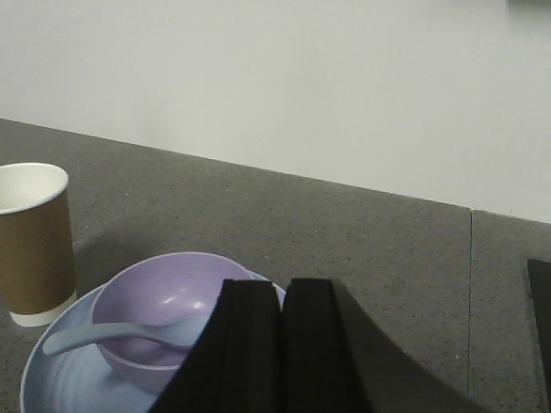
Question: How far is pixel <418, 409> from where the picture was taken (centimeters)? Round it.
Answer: roughly 7 centimeters

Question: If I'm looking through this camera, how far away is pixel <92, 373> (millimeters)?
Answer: roughly 381 millimeters

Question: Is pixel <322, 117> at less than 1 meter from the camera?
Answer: yes

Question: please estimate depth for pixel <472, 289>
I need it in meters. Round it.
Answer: roughly 0.50 meters

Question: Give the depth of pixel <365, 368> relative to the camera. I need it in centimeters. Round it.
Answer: roughly 8 centimeters

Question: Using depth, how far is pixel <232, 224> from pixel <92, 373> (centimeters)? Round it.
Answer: roughly 25 centimeters

